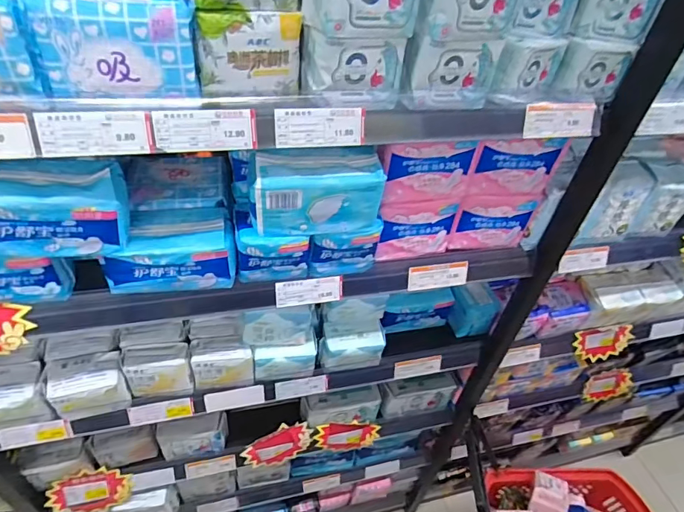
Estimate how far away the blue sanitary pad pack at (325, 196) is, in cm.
55.8
